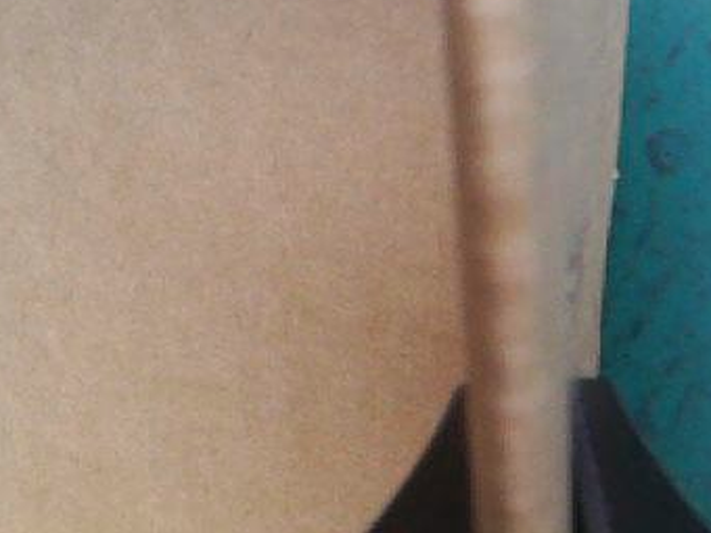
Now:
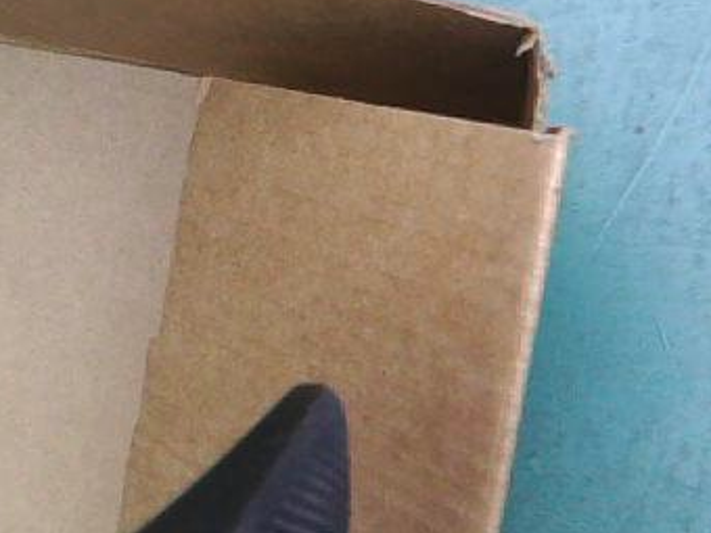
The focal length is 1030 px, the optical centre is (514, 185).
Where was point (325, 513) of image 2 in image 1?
on the gripper
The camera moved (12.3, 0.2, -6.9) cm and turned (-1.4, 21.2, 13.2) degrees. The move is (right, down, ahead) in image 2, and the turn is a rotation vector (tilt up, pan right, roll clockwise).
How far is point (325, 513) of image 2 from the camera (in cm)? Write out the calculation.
Match in image 1: it moves with the camera, so can't triangulate
Depth ≈ 10.9 cm
